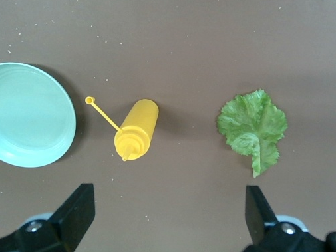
The approach depth from the fingertips to the lettuce seen at (x=253, y=127) is about 30.5 cm.
The left-right offset of the lettuce seen at (x=253, y=127) with respect to the end effector is 13.2 cm to the right.
